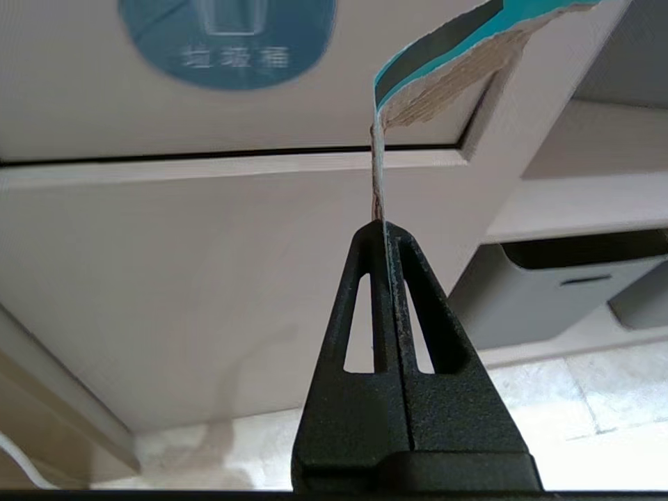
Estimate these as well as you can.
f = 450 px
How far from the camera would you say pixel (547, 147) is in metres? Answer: 0.524 m
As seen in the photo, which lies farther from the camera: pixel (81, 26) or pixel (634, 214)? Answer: Pixel (634, 214)
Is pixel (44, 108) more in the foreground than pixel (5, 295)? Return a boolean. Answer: True
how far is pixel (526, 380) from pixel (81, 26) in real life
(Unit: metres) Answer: 0.841 m
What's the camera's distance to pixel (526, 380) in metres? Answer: 0.816 m
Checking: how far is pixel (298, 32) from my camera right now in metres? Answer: 0.222 m
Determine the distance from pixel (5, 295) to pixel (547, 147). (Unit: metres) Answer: 0.544 m
